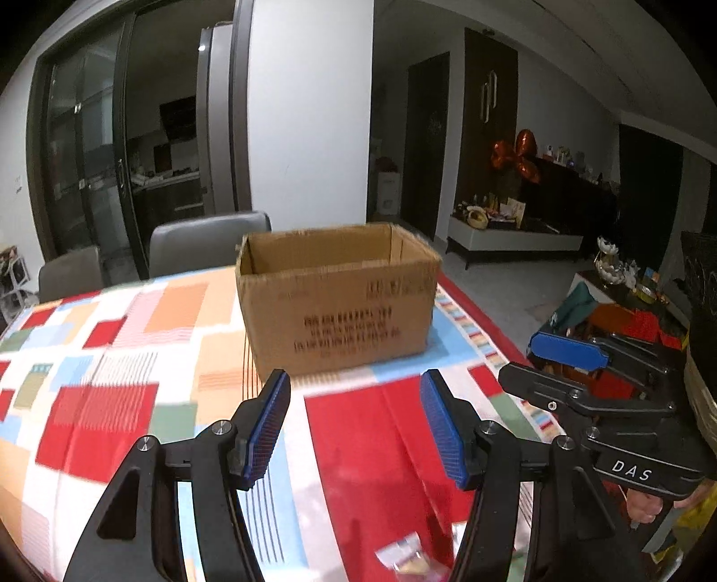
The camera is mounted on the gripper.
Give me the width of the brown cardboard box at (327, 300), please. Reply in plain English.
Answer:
Something like 8.8 inches.
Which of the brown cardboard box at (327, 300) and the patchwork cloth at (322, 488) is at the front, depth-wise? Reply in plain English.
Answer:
Looks like the patchwork cloth.
